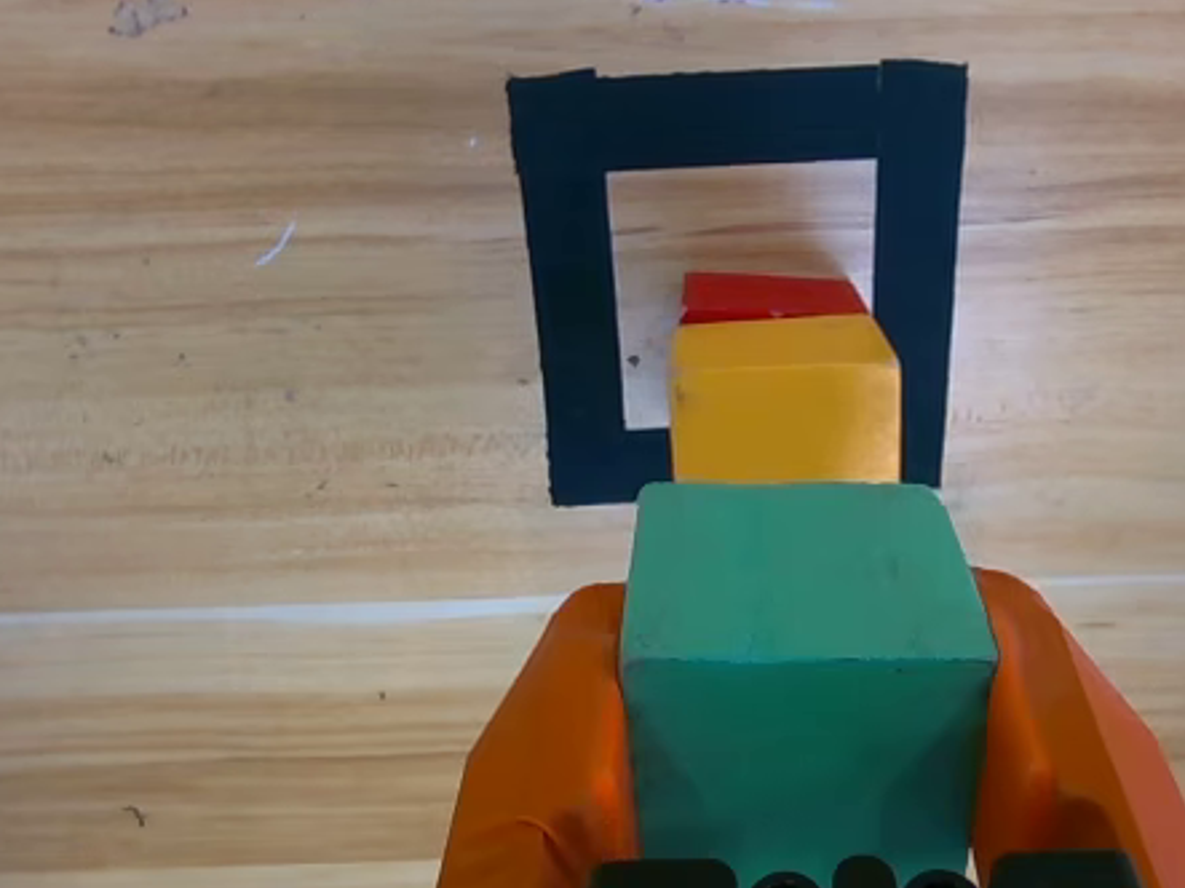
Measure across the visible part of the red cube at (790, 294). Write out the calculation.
Real size ≈ 4.1 cm
Edge pixels: (682, 299), (856, 292)
Apparent size = √((856 - 682)² + (299 - 292)²) = 174 px
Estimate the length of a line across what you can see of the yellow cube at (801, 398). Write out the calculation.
Real size ≈ 3.9 cm
Edge pixels: (671, 401), (899, 396)
Apparent size = √((899 - 671)² + (401 - 396)²) = 228 px
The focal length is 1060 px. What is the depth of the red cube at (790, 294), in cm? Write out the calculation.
Depth = focal length × real size / apparent size = 1060 × 4.1 / 174 = 25.0 cm
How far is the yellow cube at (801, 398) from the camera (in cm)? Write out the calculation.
Depth = focal length × real size / apparent size = 1060 × 3.9 / 228 = 18.1 cm
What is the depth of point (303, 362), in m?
0.259
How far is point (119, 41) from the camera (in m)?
0.227
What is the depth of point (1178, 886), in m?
0.089
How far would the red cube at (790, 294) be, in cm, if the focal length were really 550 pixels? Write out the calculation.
Depth = focal length × real size / apparent size = 550 × 4.1 / 174 = 13.0 cm
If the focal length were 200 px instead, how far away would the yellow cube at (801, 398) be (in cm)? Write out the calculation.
Depth = focal length × real size / apparent size = 200 × 3.9 / 228 = 3.4 cm
